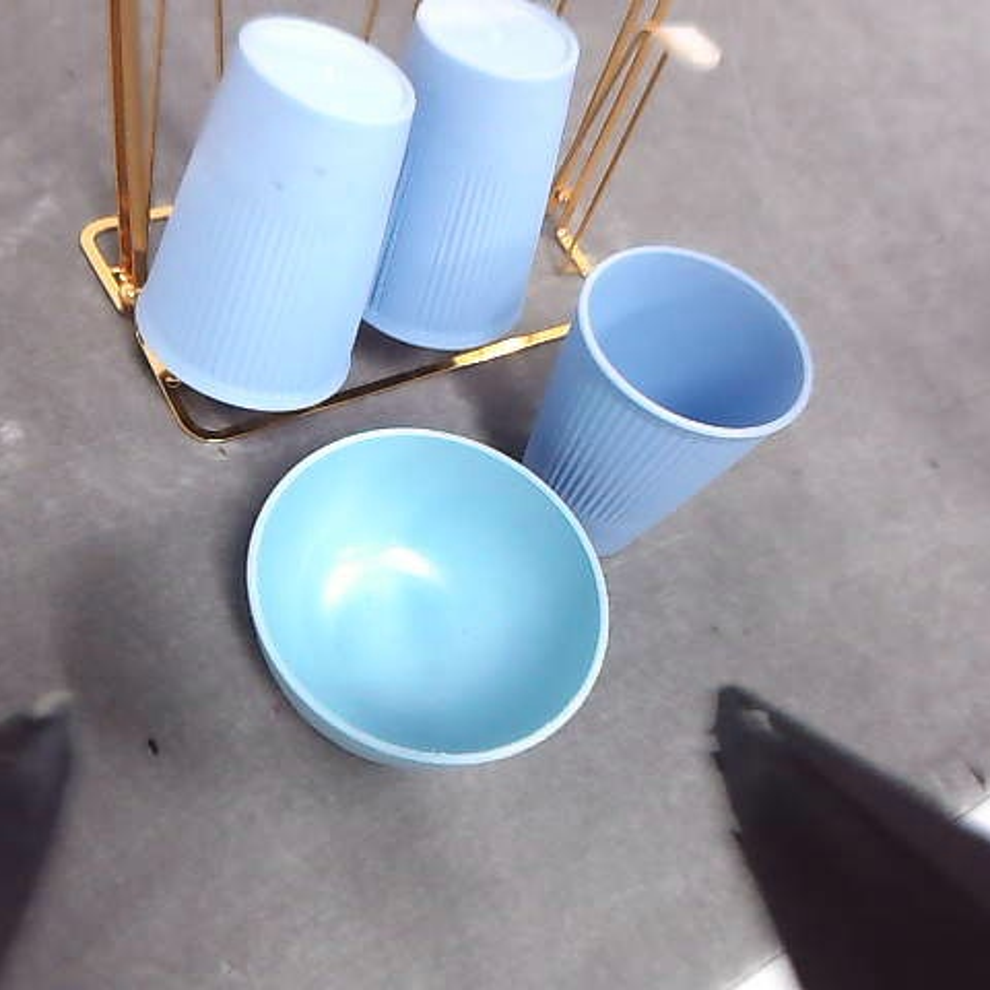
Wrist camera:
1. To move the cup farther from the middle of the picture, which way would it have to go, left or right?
Left.
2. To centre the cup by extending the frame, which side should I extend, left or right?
Left.
